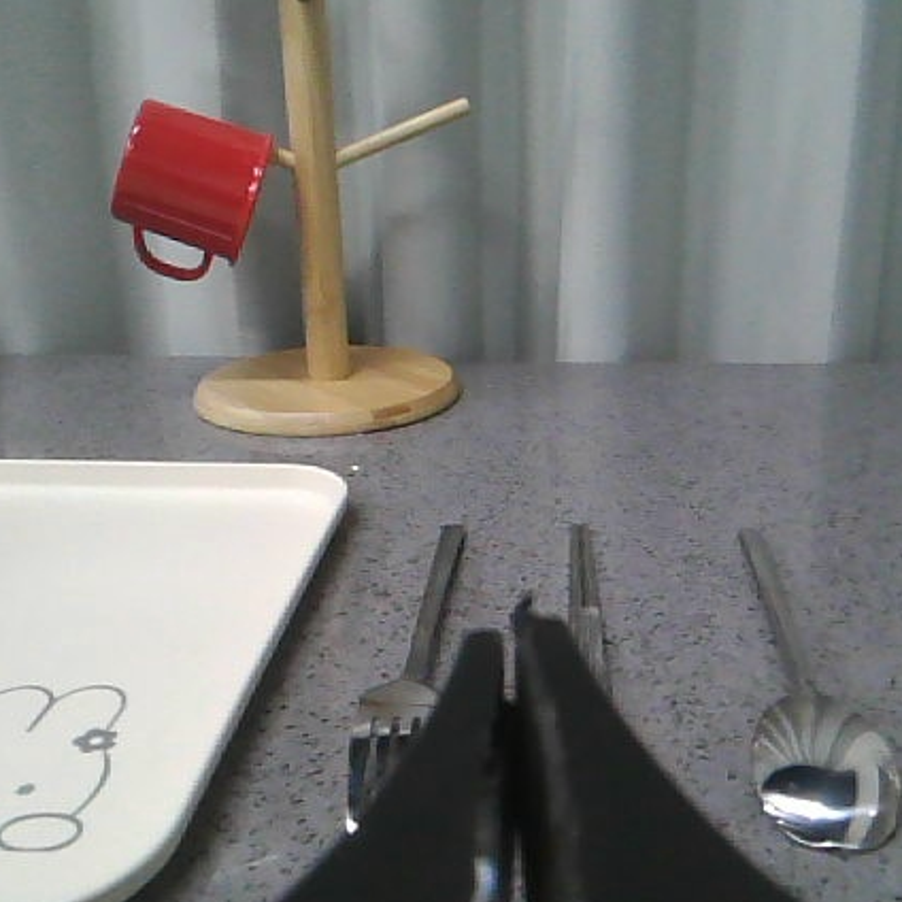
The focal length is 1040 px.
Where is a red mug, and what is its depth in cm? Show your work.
Pixel: (190, 175)
Edge pixels: (117, 173), (253, 216)
Span in pixels = √((253 − 117)² + (216 − 173)²) = 143 px
Actual span ≈ 6.9 cm
Depth = focal length × actual span / span in pixels = 1040 × 6.9 / 143 = 50.2 cm
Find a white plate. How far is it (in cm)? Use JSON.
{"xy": [52, 632], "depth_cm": 35.5}
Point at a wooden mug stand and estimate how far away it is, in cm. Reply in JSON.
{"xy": [326, 388], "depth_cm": 58.9}
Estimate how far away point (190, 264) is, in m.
0.69
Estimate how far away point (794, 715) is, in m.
0.29
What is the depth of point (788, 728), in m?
0.29
